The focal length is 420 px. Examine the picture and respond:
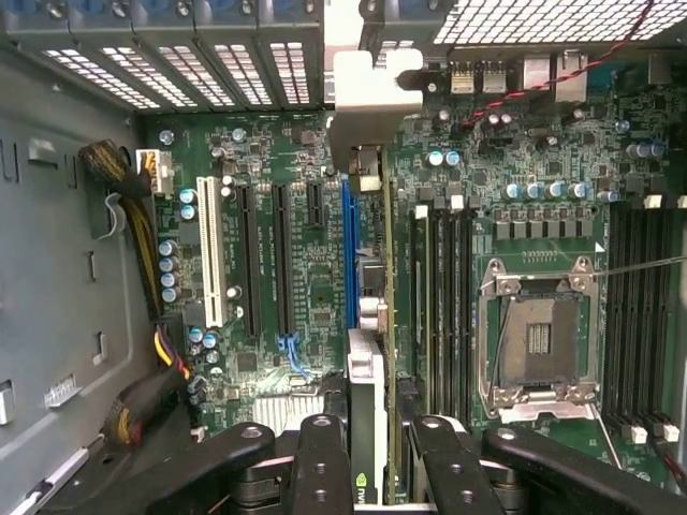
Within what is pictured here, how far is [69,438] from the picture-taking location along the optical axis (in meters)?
0.17

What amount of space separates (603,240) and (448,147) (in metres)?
0.11

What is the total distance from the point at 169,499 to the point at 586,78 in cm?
25.8

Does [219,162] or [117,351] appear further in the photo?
[219,162]

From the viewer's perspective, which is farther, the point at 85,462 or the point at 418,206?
the point at 418,206

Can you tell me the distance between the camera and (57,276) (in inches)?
6.70

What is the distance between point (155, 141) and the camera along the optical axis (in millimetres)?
245

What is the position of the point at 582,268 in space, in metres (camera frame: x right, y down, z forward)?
(0.149, 0.004, 0.261)

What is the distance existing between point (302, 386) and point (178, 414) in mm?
73

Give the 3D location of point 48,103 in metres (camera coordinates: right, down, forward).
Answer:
(-0.118, -0.064, 0.168)

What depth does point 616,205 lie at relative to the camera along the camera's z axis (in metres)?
0.25

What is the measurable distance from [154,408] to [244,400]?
2.95 inches

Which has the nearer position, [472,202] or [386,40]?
[386,40]

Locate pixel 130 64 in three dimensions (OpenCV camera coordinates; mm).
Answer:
(-84, -78, 165)

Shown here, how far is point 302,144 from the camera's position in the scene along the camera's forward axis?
0.25 metres

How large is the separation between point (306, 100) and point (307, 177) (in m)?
0.04

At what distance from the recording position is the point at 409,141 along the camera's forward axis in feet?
0.82

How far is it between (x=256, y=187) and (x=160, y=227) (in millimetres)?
62

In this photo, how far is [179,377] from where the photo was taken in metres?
0.21

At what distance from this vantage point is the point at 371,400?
132 millimetres

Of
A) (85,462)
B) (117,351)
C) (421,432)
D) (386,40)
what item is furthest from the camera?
(117,351)

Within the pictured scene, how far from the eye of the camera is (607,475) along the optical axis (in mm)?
82

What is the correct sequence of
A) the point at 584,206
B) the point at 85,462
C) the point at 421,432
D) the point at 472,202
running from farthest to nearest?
the point at 584,206 → the point at 472,202 → the point at 85,462 → the point at 421,432
